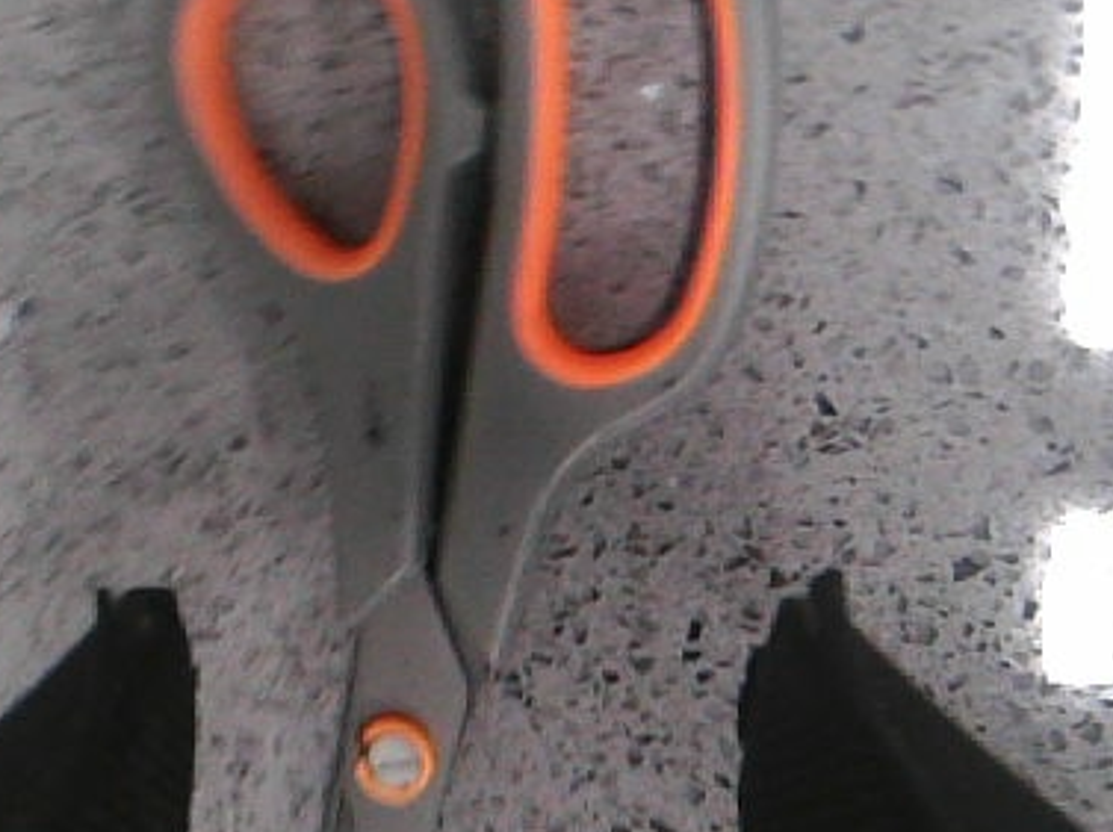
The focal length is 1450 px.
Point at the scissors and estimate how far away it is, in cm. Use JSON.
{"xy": [459, 396], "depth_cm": 18.2}
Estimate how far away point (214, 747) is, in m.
0.204
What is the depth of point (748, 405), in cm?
18.4
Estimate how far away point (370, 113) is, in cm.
19.0
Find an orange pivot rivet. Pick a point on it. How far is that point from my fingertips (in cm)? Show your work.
Where the fingertips would meet: pixel (472, 700), depth ≈ 11.6 cm
Orange pivot rivet: pixel (394, 744), depth ≈ 18.9 cm
Ahead = object depth - fingertip depth = 18.9 - 11.6 = 7.3 cm
Right of the fingertips ≈ -1.0 cm
Down from the fingertips ≈ 2.6 cm
Straight-line distance = √(ahead² + right² + down²) = √(7.3² + (-1.0)² + 2.6²) = 7.8 cm
